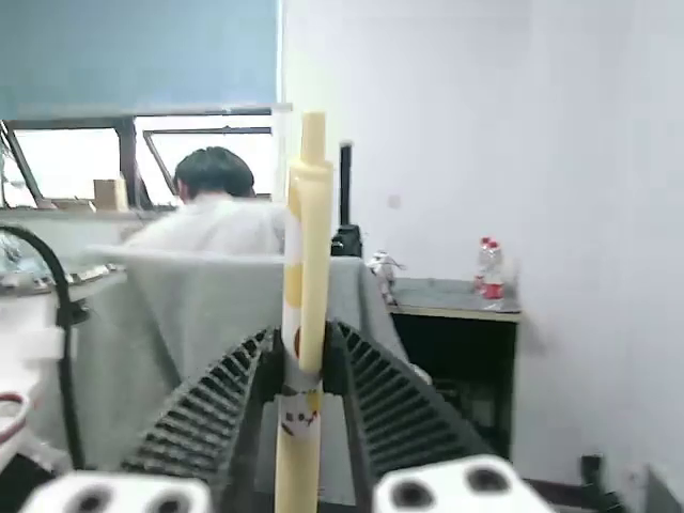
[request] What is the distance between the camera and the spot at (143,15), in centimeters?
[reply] 226.1 centimeters
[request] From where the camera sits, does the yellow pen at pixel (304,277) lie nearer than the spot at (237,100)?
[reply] yes
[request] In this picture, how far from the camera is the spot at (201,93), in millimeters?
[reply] 2229 millimeters
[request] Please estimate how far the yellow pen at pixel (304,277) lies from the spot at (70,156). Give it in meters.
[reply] 2.785 meters
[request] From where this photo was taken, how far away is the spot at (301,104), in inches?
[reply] 82.1 inches
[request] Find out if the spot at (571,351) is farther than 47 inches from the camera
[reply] yes
